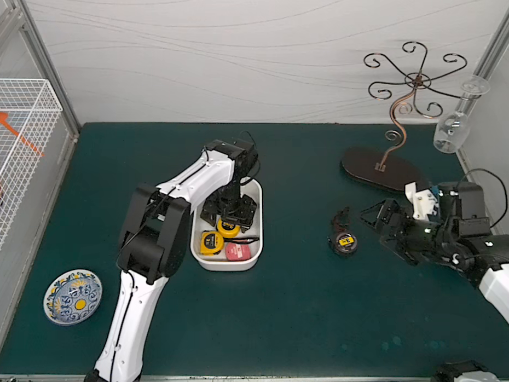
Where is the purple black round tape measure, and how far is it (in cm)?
(346, 241), 94.4 cm
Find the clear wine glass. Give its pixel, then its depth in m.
(450, 130), 0.905 m
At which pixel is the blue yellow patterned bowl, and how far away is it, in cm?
(76, 294), 88.5 cm
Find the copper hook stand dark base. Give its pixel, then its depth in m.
(389, 167), 1.109 m
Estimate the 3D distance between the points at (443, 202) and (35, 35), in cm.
98.8
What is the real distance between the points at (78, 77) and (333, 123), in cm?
76.7
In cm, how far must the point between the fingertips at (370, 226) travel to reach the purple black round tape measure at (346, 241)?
15.0
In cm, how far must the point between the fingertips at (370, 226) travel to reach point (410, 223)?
10.5
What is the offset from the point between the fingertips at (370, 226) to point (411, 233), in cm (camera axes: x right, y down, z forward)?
4.0, -0.5, -10.7
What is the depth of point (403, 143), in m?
1.014
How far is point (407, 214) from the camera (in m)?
0.712
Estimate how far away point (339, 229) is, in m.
1.012
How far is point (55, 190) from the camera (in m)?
1.137
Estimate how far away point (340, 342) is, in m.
0.834
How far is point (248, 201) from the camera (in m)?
0.932
